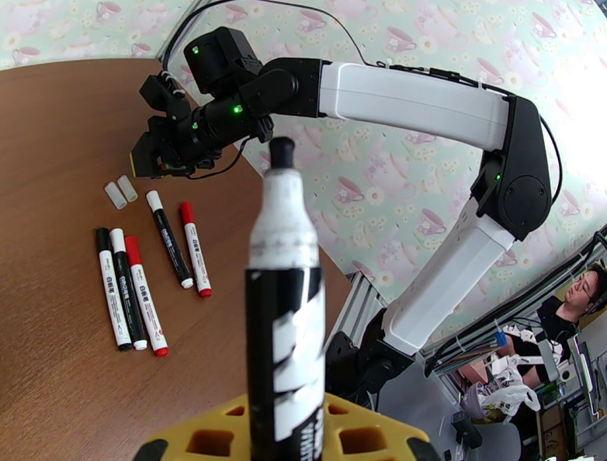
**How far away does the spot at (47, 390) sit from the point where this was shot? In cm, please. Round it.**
That's 19 cm.

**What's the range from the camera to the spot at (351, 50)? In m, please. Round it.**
Maybe 0.59 m.

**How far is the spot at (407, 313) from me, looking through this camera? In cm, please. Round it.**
36 cm.

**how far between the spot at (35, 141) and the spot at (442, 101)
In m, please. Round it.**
I get 0.49 m.

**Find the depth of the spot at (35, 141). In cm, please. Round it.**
It's roughly 31 cm from the lens.

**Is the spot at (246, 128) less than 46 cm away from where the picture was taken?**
yes

